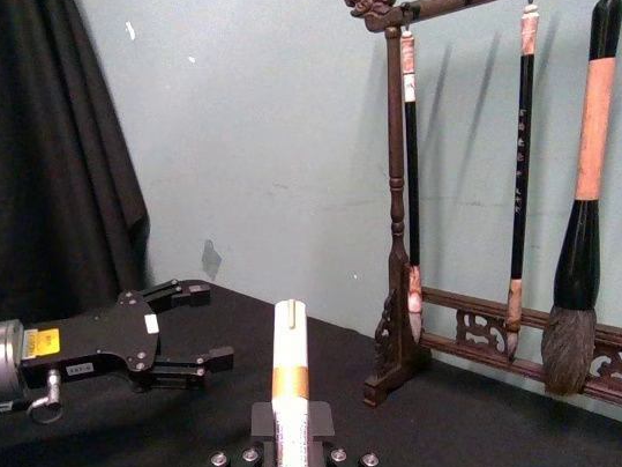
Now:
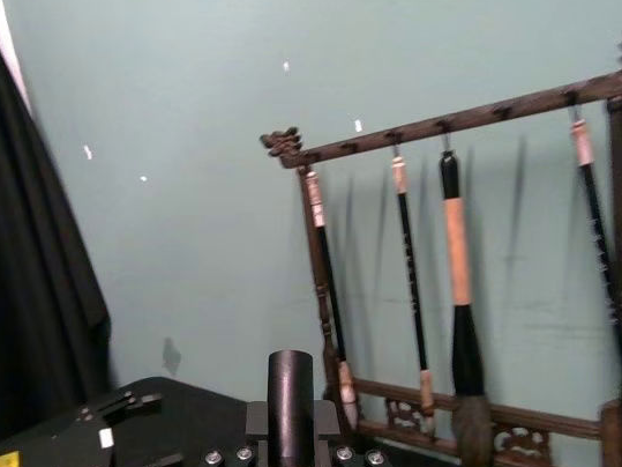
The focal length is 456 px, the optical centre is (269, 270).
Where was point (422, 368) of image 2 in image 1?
[515, 276]
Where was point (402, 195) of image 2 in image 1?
[528, 58]
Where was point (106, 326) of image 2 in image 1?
[145, 226]
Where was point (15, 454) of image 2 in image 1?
[55, 331]
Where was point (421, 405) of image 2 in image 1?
[505, 319]
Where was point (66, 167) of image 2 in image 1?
[106, 48]
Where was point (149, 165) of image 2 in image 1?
[199, 43]
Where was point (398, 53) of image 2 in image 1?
out of view
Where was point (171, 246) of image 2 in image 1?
[218, 139]
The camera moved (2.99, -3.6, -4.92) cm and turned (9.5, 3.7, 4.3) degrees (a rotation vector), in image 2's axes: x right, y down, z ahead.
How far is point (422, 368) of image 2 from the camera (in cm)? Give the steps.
Same point in image 1: (515, 276)
Lens distortion: small
Corrected for the turn = (515, 276) rotated by (-9.5, -3.7, -4.3) degrees = (484, 334)
Parallax in x = 484 − 422 = 62 px
Pixels from centre = 484 − 269 = 215 px
Depth = (focal length × move right − pixels from centre × move ahead) / parallax = (456 × 2.99 − 215 × (-4.92)) / 62 = (1363.44 − (-1057.8)) / 62 = 2421.24 / 62 = 39.1 cm
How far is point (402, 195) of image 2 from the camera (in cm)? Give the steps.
Same point in image 1: (528, 58)
Lens distortion: small
Corrected for the turn = (528, 58) rotated by (-9.5, -3.7, -4.3) degrees = (464, 133)
Parallax in x = 464 − 402 = 62 px
Pixels from centre = 464 − 269 = 195 px
Depth = (focal length × move right − pixels from centre × move ahead) / parallax = (456 × 2.99 − 195 × (-4.92)) / 62 = (1363.44 − (-959.4)) / 62 = 2322.84 / 62 = 37.5 cm
